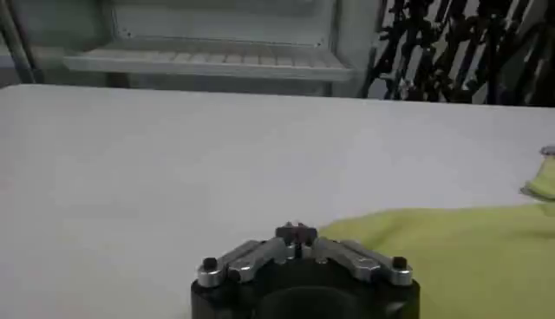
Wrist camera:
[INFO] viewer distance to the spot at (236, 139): 36.1 cm
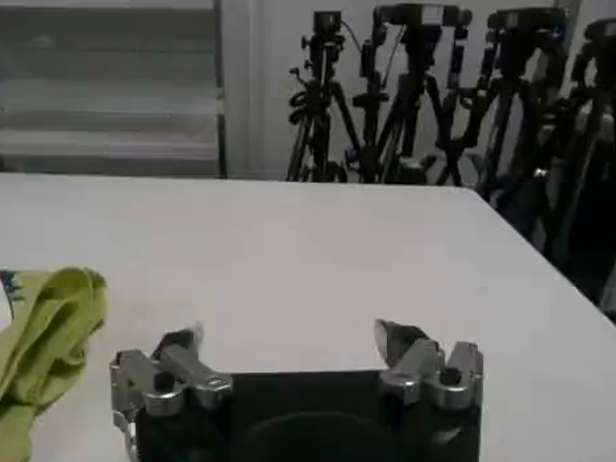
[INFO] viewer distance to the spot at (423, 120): 138.0 cm
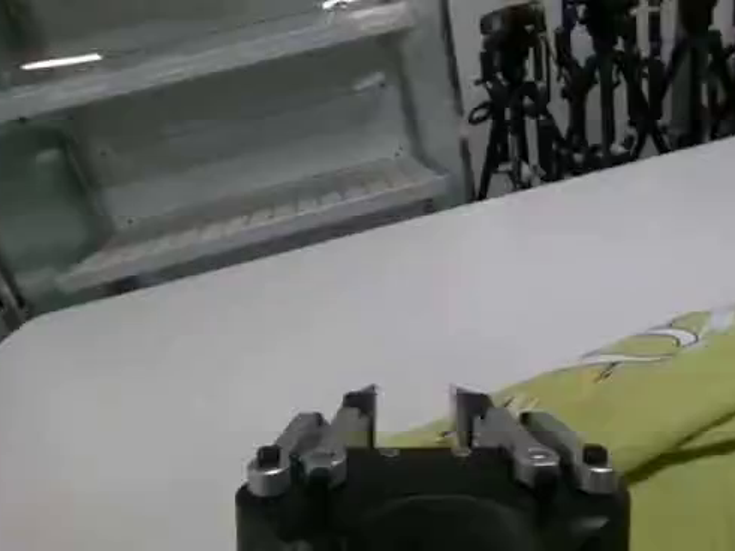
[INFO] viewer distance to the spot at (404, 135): 143.7 cm
